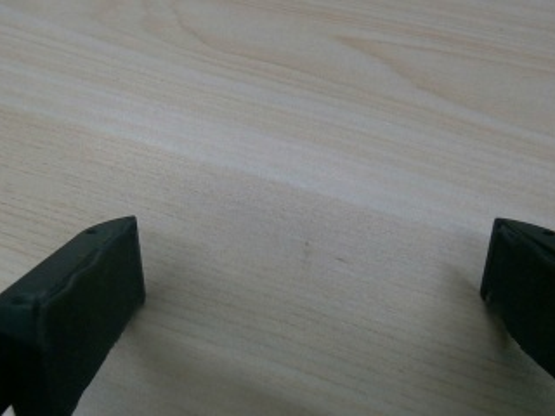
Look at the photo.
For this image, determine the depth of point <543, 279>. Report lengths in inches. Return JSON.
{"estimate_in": 2.7}
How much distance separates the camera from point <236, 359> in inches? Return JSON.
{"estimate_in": 3.7}
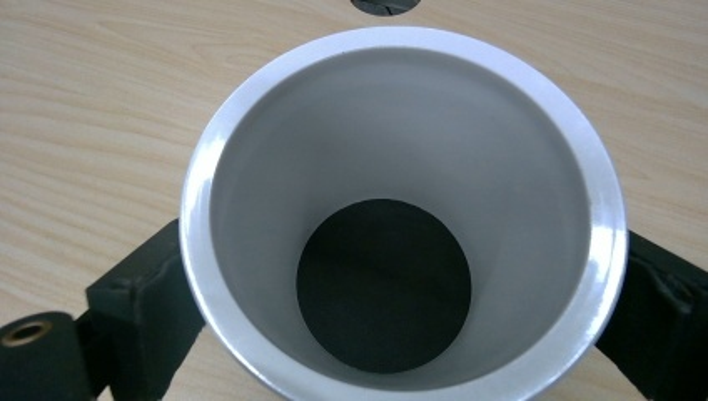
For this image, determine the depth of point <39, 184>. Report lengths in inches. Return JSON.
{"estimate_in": 7.4}
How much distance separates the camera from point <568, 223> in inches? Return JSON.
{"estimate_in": 2.7}
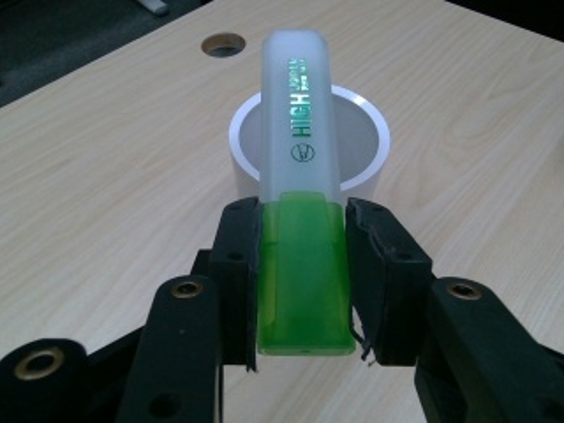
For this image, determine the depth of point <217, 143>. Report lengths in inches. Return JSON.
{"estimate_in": 13.2}
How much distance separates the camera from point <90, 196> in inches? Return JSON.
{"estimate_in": 11.8}
